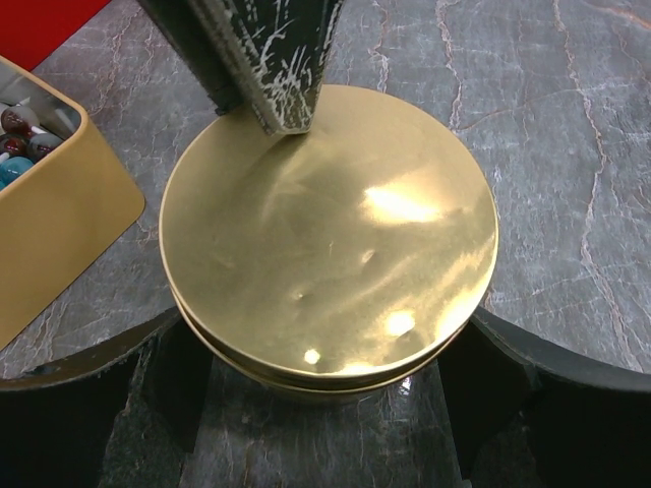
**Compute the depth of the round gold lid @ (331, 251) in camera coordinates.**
approximately 3.5 in

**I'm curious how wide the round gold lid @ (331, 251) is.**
approximately 3.1 in

